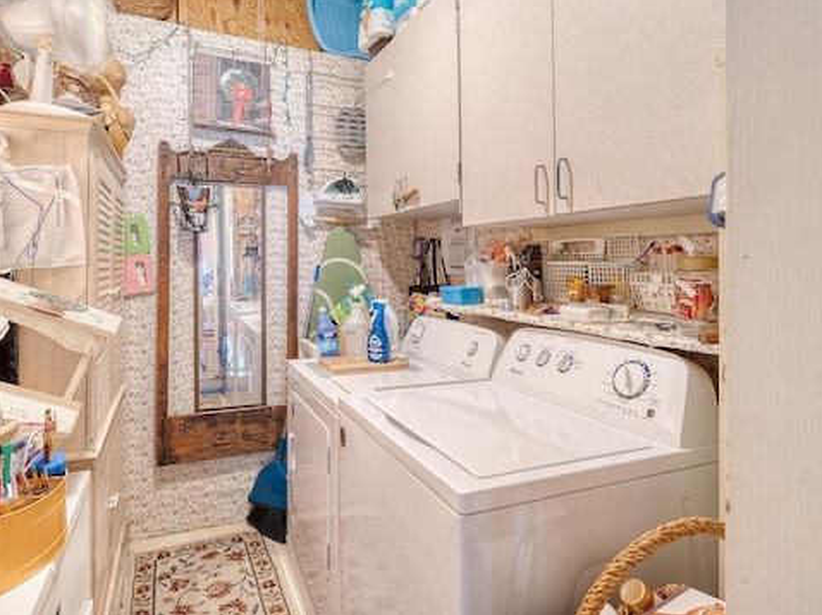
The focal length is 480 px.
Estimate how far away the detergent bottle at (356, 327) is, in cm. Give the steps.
Edge pixels: (358, 302), (354, 361)
Actual span ≈ 25.1 cm
Span in pixels = √((358 - 354)² + (361 - 302)²) = 59 px
Depth = focal length · actual span / span in pixels = 480 · 25.1 / 59 = 204.2 cm
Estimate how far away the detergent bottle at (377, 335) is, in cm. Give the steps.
Edge pixels: (379, 300), (378, 363)
Actual span ≈ 25.7 cm
Span in pixels = √((379 - 378)² + (363 - 300)²) = 63 px
Depth = focal length · actual span / span in pixels = 480 · 25.7 / 63 = 195.8 cm
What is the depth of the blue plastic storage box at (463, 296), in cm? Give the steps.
Edge pixels: (440, 295), (483, 295)
Actual span ≈ 18.0 cm
Span in pixels = 483 - 440 = 43 px
Depth = focal length · actual span / span in pixels = 480 · 18.0 / 43 = 200.9 cm
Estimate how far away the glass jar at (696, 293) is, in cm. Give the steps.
Edge pixels: (704, 255), (702, 340)
Actual span ≈ 22.0 cm
Span in pixels = √((704 - 702)² + (340 - 255)²) = 85 px
Depth = focal length · actual span / span in pixels = 480 · 22.0 / 85 = 124.2 cm
